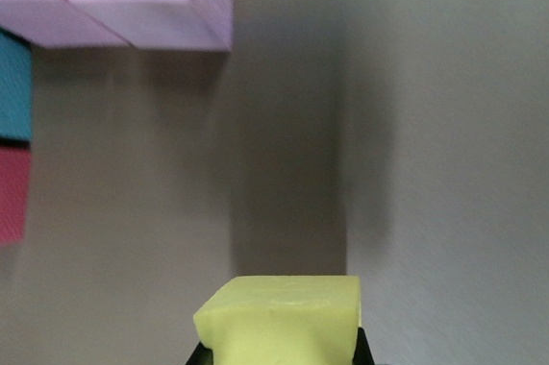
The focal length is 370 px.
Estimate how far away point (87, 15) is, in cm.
19.5
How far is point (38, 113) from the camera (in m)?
0.245
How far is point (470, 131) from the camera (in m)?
0.217
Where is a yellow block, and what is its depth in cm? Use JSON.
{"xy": [279, 332], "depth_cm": 12.9}
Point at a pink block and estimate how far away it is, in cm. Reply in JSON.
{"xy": [180, 13], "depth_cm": 18.4}
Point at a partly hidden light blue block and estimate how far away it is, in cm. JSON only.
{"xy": [15, 55], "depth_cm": 23.0}
